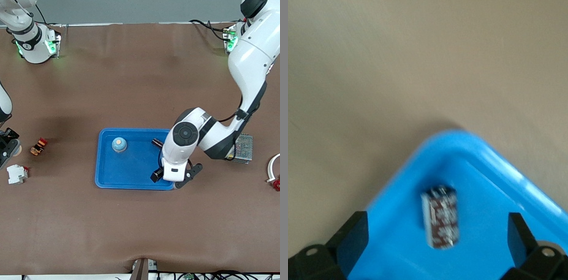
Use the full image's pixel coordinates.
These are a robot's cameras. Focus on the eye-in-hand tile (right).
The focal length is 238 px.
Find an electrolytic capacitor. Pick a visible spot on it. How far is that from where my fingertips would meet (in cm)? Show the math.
Where the fingertips would meet: at (438, 225), depth ≈ 16.4 cm
Electrolytic capacitor: at (440, 217), depth ≈ 19.1 cm
Forward = object depth - fingertip depth = 19.1 - 16.4 = 2.7 cm
Right of the fingertips ≈ 0.1 cm
Down from the fingertips ≈ 0.3 cm
Straight-line distance = sqrt(forward^2 + right^2 + down^2) = sqrt(2.7^2 + 0.1^2 + 0.3^2) = 2.7 cm
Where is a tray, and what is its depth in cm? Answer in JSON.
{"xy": [500, 169], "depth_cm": 18.8}
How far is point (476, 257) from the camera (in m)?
0.230
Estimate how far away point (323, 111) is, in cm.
20.0
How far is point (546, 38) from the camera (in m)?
0.209
